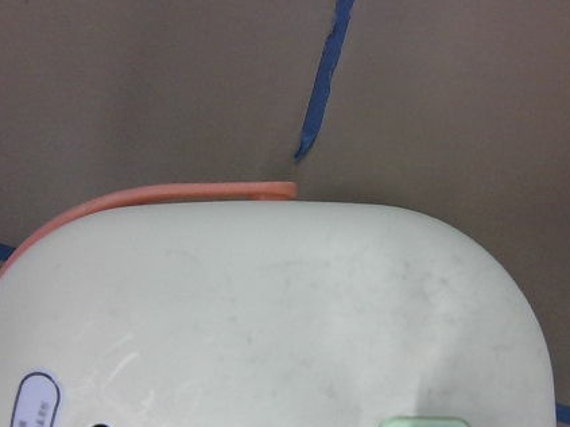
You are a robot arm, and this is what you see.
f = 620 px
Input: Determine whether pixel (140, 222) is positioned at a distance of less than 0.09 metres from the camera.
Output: No
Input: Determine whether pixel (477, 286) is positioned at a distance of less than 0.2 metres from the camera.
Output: Yes
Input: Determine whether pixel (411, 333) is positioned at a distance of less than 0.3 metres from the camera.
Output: Yes
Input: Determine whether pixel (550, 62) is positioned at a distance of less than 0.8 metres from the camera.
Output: Yes
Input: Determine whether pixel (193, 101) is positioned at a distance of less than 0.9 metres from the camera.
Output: Yes
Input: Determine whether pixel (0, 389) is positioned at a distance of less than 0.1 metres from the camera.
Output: No
